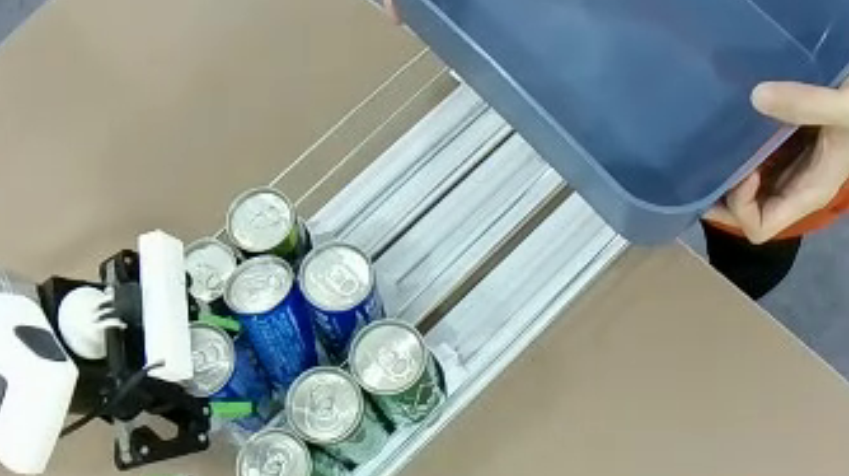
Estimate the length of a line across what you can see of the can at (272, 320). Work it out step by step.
Real span ≈ 4.6 cm
Opposite edges: (245, 334), (304, 305)
Apparent span = √((304 - 245)² + (334 - 305)²) = 66 px
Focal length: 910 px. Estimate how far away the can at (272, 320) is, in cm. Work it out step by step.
Depth = focal length × real span / apparent span = 910 × 4.6 / 66 = 63.4 cm
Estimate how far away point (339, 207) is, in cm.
79.1
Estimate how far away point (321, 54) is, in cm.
85.8
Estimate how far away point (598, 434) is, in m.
0.702
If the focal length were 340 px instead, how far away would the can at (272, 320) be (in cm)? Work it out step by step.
Depth = focal length × real span / apparent span = 340 × 4.6 / 66 = 23.7 cm
